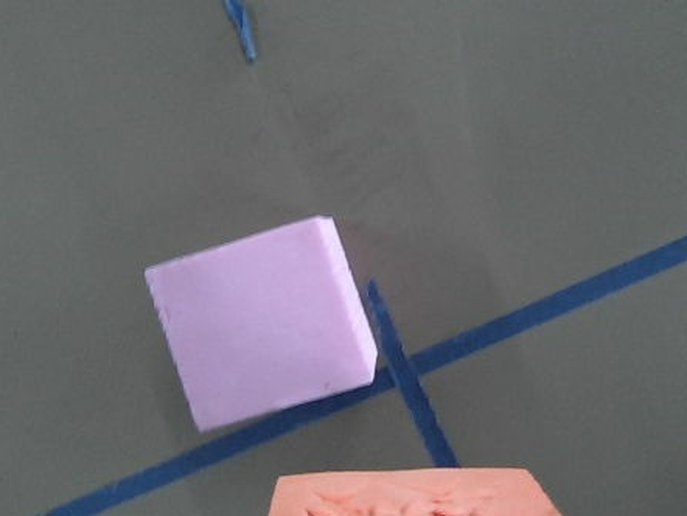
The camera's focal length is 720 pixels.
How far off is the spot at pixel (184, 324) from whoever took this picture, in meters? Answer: roughly 0.247 m
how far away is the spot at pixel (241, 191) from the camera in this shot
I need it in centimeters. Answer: roughly 30.3 cm
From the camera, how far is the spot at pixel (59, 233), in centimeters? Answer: roughly 30.9 cm
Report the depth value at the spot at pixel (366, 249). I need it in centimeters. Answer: roughly 30.1 cm
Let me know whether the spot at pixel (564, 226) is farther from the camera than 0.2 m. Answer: yes
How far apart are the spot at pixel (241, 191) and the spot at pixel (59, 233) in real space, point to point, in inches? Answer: roughly 3.1 in
